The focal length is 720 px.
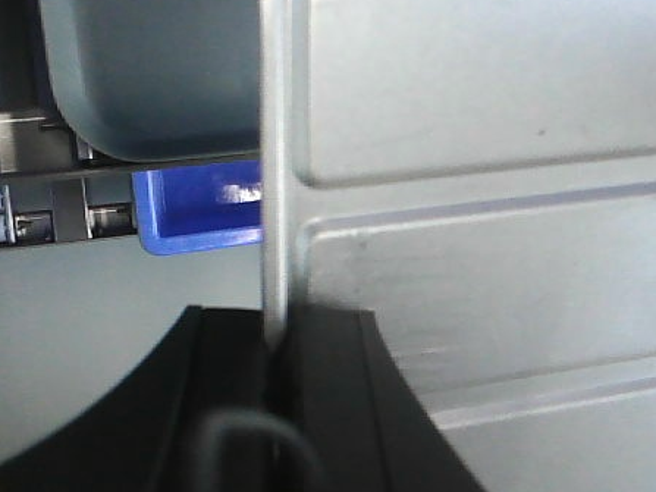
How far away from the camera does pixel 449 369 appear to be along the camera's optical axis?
14.5cm

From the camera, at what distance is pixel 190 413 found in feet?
0.286

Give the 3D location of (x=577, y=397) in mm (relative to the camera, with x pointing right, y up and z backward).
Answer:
(51, -31, -157)

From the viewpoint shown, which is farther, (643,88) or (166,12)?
(166,12)

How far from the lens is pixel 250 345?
0.348 feet

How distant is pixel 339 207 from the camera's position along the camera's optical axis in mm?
126

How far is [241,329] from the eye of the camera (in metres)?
0.110

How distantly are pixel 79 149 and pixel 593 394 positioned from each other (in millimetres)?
210

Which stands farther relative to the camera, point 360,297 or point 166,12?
point 166,12

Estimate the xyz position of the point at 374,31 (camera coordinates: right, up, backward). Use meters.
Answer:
(0.008, 0.035, -0.118)

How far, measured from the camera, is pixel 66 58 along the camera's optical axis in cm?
26.5

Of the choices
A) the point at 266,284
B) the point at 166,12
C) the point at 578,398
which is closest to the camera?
the point at 266,284

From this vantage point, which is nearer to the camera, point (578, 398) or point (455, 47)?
point (455, 47)

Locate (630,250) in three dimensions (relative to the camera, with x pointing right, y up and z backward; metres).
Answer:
(0.058, -0.001, -0.148)

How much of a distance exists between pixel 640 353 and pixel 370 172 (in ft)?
0.238

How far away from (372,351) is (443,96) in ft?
0.155

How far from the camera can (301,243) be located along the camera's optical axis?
0.411ft

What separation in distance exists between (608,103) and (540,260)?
0.031m

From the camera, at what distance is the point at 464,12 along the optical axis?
0.121 metres

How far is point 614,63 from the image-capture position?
132mm

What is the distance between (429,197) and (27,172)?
0.210 m

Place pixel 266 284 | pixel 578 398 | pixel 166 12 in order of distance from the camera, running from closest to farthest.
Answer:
pixel 266 284 < pixel 578 398 < pixel 166 12

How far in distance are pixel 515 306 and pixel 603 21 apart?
0.177 feet
